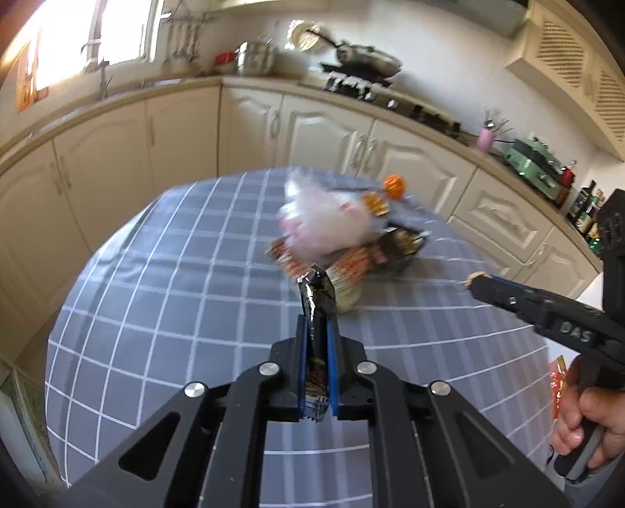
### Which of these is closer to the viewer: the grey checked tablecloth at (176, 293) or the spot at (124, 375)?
That's the spot at (124, 375).

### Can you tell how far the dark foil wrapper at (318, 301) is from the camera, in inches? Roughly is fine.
Close to 5 inches.

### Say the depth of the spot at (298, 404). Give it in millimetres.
Close to 63 millimetres.

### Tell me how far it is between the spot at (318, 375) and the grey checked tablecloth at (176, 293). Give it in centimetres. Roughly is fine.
approx 15 centimetres

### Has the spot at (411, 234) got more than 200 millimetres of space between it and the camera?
Yes

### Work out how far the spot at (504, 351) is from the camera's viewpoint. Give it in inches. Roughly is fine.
It's roughly 8 inches from the lens.

